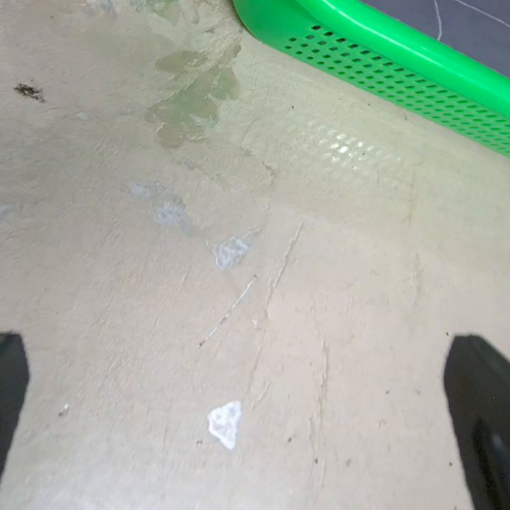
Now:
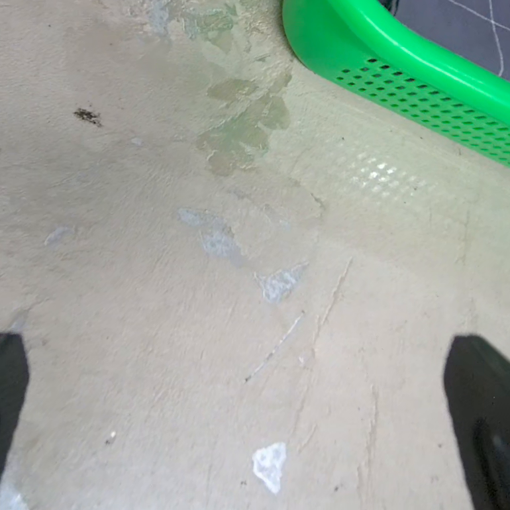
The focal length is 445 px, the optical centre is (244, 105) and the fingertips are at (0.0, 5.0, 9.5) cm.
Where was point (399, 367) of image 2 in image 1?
[348, 322]
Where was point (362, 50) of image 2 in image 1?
[306, 18]
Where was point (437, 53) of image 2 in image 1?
[378, 19]
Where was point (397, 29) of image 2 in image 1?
out of view
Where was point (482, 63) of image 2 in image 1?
[422, 28]
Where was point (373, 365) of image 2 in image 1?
[324, 322]
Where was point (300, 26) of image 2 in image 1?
out of view
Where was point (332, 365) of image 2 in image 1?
[285, 325]
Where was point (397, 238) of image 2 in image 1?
[346, 201]
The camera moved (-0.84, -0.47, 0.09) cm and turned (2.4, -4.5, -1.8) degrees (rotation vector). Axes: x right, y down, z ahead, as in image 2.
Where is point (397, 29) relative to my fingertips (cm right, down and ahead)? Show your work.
Match in image 1: out of view, so can't triangulate
Depth by eye ~ 16.6 cm
Right of the camera = (x - centre x) * depth / focal length = (397 - 244) * 16.6 / 445 = 5.7 cm
Down from the camera = (y - centre y) * depth / focal length = (29 - 105) * 16.6 / 445 = -2.8 cm
From the fingertips = (right, down, depth) - fingertips = (5.7, -2.8, 16.6) - (0.0, 5.0, 9.5) = (5.7, -7.8, 7.1) cm
Would the fingertips close on that exact spot? no
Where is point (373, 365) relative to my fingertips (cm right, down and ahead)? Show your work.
Match in image 1: (324, 322)
Lens distortion: small
Without the rotation = (324, 322) rotated by (-2.4, 4.5, 1.8) degrees = (355, 353)
Disparity in x = 355 - 373 = -18 px
Pixels from centre = 355 - 244 = 111 px
Depth = (focal length * move right - pixels from centre * move ahead) / disparity = (445 * (-0.84) - 111 * 0.09) / (-18) = (-373.8 - 9.99) / (-18) = -383.79 / (-18) = 21.3 cm
Right of the camera ~ 6.2 cm
Down from the camera ~ 11.7 cm
From the fingertips = (right, down, depth) - fingertips = (6.2, 11.7, 21.3) - (0.0, 5.0, 9.5) = (6.2, 6.7, 11.8) cm
Would the fingertips close on that exact spot? no
